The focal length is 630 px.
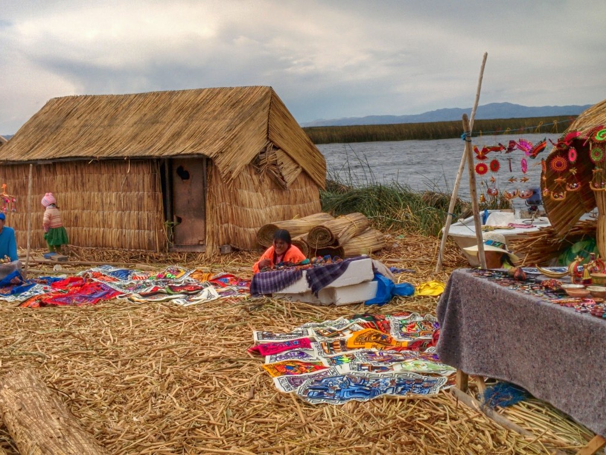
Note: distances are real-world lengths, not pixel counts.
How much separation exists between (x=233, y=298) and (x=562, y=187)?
3.47 meters

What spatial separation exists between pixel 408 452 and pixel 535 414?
713 mm

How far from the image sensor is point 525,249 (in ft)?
20.9

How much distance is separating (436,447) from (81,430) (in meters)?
1.94

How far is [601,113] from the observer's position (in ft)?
18.2

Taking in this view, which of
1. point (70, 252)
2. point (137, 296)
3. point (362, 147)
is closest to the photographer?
point (137, 296)

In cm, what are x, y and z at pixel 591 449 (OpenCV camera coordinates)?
(131, 100, 285)

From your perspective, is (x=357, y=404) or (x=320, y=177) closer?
(x=357, y=404)

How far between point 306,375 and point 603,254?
9.56ft

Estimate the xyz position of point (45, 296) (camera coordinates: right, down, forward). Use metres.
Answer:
(-2.91, 0.78, 7.11)

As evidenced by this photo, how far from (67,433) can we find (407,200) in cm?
1014

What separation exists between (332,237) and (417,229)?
3284 mm

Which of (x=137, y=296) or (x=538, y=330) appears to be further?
(x=137, y=296)

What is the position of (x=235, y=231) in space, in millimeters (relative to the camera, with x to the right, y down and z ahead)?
(-1030, 65, 9624)

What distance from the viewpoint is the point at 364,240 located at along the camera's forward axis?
30.9ft

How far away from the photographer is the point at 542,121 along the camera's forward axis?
205 inches

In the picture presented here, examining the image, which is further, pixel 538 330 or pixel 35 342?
pixel 35 342

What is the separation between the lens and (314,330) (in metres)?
5.40

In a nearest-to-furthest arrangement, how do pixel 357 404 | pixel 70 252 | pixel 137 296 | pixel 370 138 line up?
pixel 357 404, pixel 137 296, pixel 70 252, pixel 370 138

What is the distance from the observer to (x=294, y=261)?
6848 millimetres

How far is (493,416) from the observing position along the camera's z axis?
3.52 metres

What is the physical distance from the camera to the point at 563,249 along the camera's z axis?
6135 mm

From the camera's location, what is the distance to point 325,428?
3.60 meters
